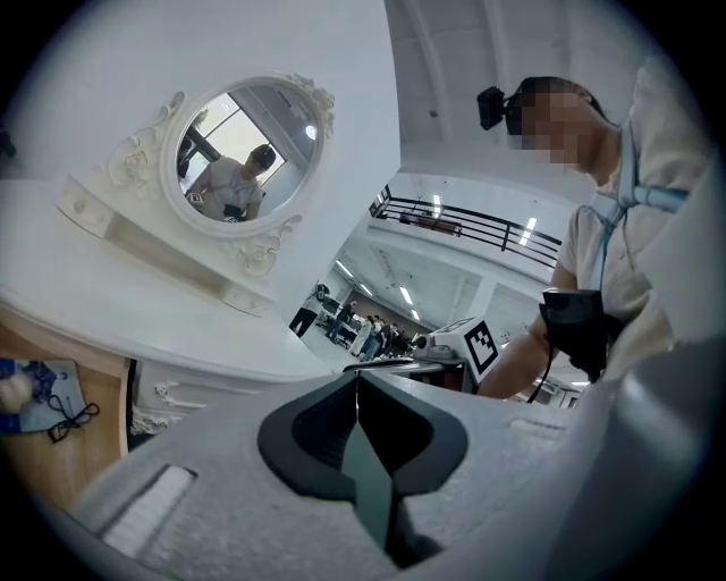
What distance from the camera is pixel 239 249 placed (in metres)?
0.525

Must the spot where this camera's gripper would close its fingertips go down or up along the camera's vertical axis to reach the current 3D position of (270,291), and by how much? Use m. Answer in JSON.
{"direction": "up", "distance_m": 0.040}

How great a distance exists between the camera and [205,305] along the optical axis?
0.363 m

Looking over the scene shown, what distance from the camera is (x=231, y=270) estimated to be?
0.527 metres

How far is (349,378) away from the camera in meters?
0.095

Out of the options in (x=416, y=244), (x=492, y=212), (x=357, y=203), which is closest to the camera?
(x=357, y=203)

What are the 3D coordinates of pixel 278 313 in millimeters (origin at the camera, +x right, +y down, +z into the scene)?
(-402, 126, 783)

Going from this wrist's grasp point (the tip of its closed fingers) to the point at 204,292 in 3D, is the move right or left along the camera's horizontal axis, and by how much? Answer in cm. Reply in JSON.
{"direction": "left", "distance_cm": 48.5}

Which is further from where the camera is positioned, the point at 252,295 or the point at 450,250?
the point at 450,250

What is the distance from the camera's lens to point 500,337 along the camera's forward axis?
3.114 meters

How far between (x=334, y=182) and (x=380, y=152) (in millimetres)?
437

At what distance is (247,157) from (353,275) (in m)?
4.244

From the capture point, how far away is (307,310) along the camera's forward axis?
3486mm

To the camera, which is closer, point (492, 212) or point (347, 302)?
point (492, 212)

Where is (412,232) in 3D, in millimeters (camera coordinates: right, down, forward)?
(929, -1014, 2936)

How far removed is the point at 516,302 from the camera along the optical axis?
2217mm

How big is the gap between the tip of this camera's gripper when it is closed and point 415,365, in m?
0.097

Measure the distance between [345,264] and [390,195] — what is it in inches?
82.90

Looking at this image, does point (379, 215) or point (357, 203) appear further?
point (379, 215)

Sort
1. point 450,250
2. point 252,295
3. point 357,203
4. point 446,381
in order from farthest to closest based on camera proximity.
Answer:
point 450,250 → point 357,203 → point 252,295 → point 446,381

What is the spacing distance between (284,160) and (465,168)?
4.306 meters

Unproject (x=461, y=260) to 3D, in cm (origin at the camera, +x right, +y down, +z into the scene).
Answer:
(156.3, -43.2, 242.9)

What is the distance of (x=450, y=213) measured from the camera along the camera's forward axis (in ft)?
10.236

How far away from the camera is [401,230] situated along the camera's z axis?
303.6 centimetres

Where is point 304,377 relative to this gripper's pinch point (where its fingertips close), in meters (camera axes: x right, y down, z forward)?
(-0.150, 0.172, 0.282)

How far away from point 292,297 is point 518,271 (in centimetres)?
291.5

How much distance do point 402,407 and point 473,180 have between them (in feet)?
15.862
